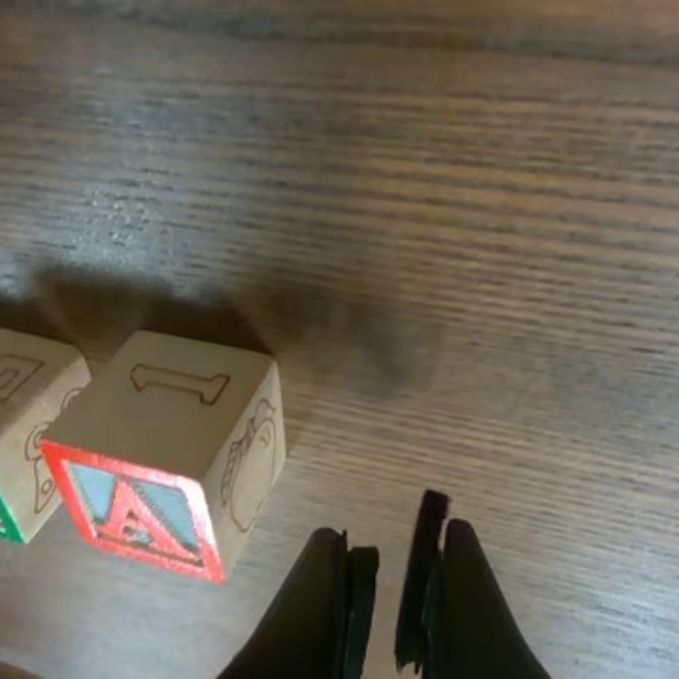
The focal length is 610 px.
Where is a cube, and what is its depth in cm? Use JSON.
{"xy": [165, 442], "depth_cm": 9.8}
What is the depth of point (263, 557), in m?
0.160
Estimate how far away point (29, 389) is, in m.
0.121
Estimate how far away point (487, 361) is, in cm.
10.1
